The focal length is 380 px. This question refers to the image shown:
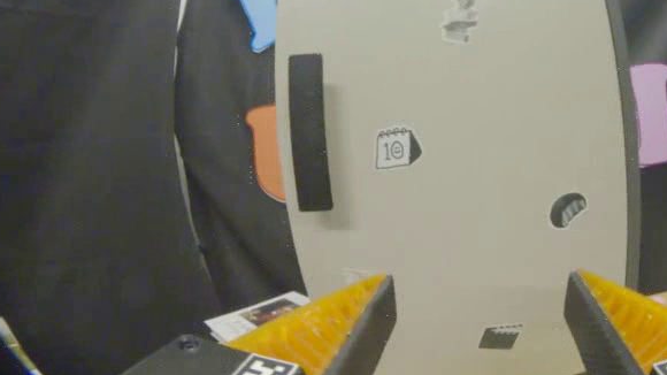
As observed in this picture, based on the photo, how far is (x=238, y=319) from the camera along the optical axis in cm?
74.8

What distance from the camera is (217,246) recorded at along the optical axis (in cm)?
122.8

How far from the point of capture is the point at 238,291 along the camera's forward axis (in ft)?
4.041

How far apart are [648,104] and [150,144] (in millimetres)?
1414

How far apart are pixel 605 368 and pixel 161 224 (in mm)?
1226

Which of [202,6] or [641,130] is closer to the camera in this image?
[641,130]

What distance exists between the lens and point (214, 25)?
1.154 metres

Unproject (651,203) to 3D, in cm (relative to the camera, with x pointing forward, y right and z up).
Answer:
(67.8, 75.5, -7.0)

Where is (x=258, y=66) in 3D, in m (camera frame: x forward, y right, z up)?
(1.096, -0.253, 0.405)

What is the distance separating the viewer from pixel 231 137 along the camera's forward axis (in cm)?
114.4

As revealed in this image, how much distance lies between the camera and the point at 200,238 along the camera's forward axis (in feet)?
4.119

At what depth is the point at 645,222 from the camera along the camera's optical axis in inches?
27.25

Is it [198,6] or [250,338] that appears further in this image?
[198,6]

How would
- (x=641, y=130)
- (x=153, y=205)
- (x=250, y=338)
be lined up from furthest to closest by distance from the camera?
(x=153, y=205)
(x=641, y=130)
(x=250, y=338)

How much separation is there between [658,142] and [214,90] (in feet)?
4.214

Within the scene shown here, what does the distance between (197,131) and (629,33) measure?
1306 millimetres

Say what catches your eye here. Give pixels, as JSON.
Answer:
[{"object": "shoe cabinet", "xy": [460, 94]}, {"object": "dark vertical handle", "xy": [309, 131]}]

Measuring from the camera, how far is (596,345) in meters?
0.094
